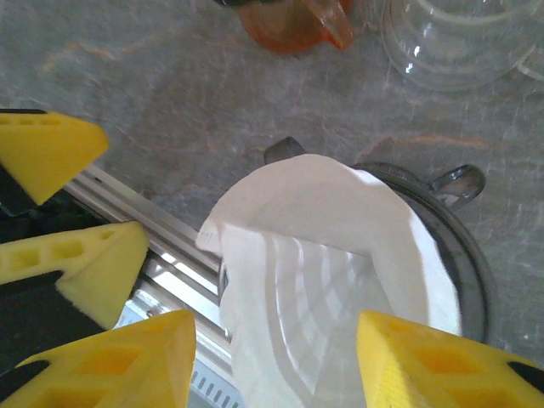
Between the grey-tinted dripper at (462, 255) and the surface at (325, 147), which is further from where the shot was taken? surface at (325, 147)
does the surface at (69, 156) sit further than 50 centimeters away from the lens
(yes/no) No
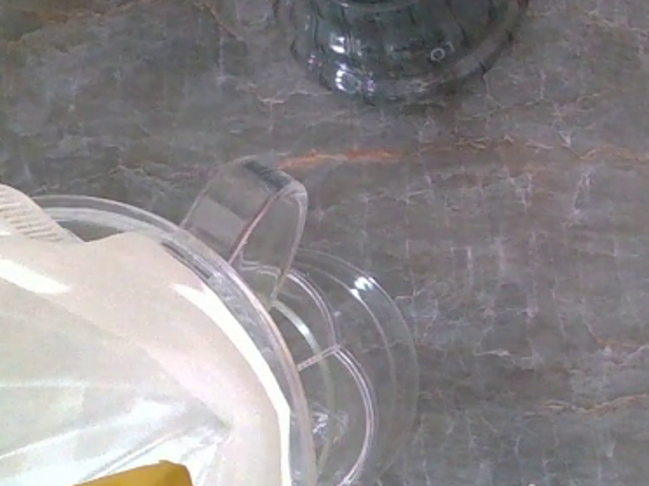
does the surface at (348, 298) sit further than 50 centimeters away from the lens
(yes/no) No
